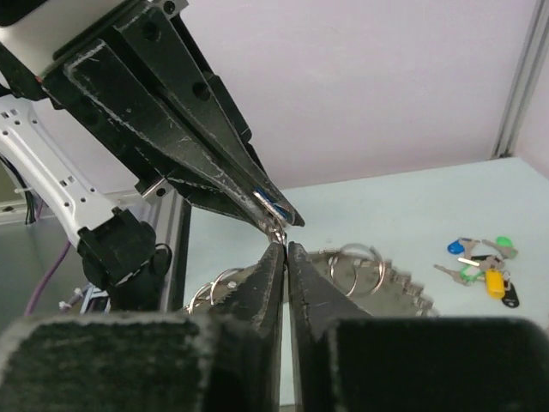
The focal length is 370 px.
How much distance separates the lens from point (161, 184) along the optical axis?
8.93 inches

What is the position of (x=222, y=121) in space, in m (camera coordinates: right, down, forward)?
(-0.025, -0.041, 0.179)

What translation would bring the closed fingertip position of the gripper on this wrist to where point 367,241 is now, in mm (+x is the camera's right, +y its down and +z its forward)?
(151, 42, 463)

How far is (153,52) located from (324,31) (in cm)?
56.4

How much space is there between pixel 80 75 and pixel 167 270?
464 mm

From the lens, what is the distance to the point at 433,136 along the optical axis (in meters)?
0.798

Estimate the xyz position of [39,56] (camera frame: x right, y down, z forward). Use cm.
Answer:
(-9.6, -6.2, 15.4)

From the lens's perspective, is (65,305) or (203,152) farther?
(65,305)

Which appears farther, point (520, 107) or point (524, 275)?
point (520, 107)

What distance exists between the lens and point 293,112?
737 millimetres

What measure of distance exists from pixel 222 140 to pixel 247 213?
0.038m

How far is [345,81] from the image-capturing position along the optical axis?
0.710 meters

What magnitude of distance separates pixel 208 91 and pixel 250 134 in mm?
64

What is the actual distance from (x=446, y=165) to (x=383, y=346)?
2.970 ft

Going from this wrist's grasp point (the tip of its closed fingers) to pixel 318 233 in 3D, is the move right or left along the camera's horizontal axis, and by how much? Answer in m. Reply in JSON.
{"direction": "right", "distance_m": 0.072}

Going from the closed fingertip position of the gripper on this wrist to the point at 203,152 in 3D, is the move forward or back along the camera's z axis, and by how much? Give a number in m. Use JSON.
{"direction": "forward", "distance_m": 0.027}

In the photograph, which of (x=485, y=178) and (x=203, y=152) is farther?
(x=485, y=178)

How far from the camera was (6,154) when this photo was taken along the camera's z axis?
456mm

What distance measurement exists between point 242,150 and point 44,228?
69.7cm

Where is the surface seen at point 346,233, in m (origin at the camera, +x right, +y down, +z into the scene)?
(0.124, 0.048, 0.632)

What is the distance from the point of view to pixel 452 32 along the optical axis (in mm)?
673

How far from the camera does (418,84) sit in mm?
727

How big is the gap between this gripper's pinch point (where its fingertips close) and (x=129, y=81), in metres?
0.100

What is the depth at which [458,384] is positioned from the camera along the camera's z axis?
30 mm

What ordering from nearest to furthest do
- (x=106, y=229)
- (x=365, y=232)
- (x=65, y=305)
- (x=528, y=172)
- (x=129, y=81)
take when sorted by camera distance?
(x=129, y=81) → (x=106, y=229) → (x=65, y=305) → (x=365, y=232) → (x=528, y=172)

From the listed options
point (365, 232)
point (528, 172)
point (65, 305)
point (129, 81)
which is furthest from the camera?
point (528, 172)

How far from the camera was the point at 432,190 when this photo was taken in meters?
0.706
